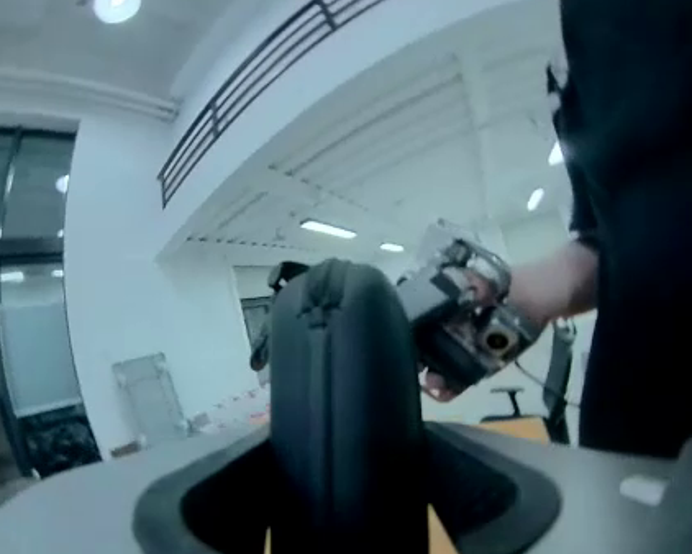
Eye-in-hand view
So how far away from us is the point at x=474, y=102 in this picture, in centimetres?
165.1cm

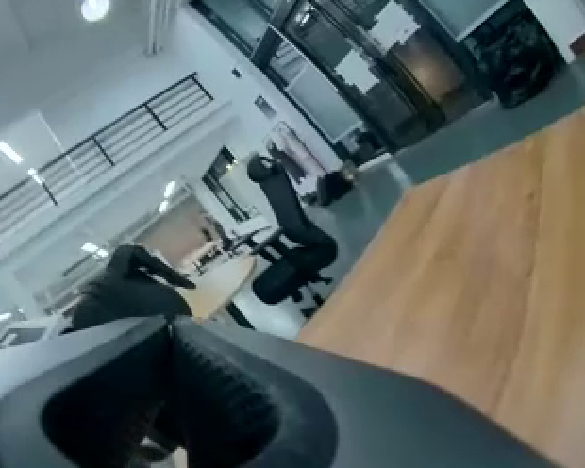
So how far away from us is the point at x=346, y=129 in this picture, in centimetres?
433.9cm

